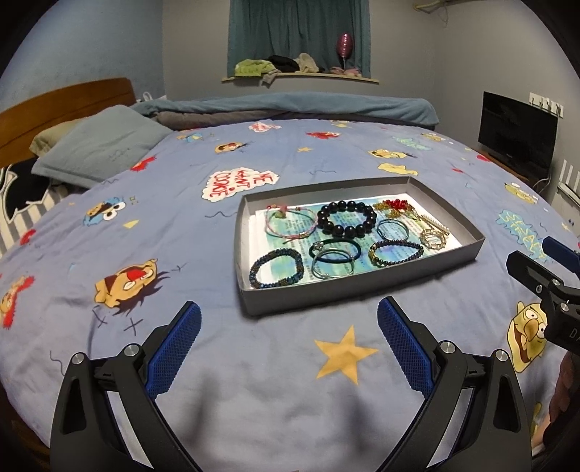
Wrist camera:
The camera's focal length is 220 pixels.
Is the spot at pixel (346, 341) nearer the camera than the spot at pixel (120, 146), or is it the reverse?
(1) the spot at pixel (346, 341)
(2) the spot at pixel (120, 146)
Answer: (1)
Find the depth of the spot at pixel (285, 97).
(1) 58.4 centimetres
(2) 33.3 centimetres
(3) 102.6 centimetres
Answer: (3)
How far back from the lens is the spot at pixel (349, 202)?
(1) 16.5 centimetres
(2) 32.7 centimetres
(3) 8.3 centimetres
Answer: (2)
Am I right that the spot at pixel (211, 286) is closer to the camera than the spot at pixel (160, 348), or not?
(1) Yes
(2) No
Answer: (2)
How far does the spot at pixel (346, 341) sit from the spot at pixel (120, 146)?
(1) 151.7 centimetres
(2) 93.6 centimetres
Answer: (2)
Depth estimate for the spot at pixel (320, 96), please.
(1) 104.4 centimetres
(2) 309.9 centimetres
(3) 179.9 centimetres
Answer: (1)
